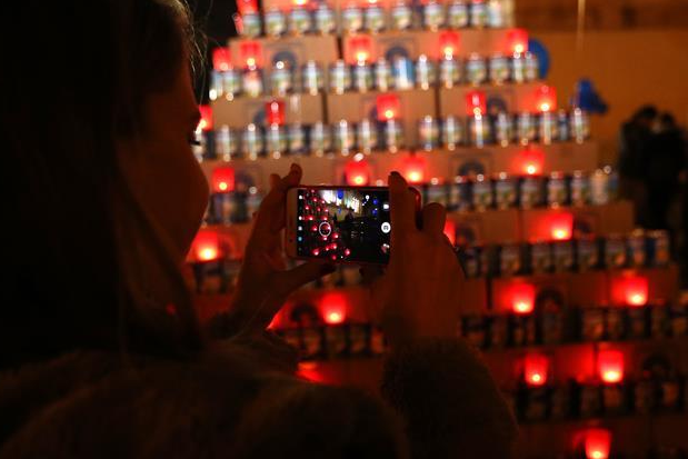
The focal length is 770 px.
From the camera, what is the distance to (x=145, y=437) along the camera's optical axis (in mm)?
523

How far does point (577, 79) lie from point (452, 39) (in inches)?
271

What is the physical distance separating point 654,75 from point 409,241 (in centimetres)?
1069

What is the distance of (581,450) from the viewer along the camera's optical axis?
2.94m

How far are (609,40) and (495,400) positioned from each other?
1051cm

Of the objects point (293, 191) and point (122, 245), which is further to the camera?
point (293, 191)

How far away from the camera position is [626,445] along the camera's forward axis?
300 cm

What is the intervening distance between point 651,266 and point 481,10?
159 centimetres

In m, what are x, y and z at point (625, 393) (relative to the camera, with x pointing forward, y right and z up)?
(3.02, 1.11, -0.65)

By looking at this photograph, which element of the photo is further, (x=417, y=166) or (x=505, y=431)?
(x=417, y=166)

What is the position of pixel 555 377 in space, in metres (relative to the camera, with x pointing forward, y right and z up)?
(3.21, 0.88, -0.62)

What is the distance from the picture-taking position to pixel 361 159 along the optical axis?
3.54 meters

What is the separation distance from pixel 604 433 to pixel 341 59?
2262 millimetres

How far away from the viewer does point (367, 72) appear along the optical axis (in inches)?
149

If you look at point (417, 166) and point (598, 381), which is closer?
point (598, 381)

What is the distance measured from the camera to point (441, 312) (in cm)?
90

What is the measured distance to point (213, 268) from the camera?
3.28 metres

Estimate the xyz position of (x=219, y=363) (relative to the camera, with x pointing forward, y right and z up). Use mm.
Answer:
(611, -99, -107)

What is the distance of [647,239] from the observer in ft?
11.0

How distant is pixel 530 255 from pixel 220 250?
139cm

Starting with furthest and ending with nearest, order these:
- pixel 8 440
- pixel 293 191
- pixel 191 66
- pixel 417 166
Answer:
1. pixel 417 166
2. pixel 293 191
3. pixel 191 66
4. pixel 8 440

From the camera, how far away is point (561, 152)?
12.0 feet

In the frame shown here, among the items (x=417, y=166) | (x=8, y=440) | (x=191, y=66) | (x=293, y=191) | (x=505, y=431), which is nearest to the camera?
(x=8, y=440)
